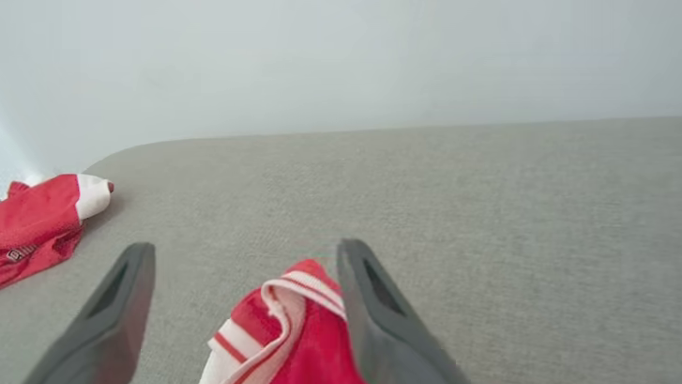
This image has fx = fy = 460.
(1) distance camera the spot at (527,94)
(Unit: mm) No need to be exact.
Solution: 574 mm
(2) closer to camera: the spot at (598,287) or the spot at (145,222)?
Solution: the spot at (598,287)
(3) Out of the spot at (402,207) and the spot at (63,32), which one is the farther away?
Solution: the spot at (63,32)
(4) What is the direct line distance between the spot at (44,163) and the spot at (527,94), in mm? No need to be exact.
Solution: 1045 mm
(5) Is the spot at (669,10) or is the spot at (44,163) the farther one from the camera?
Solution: the spot at (44,163)
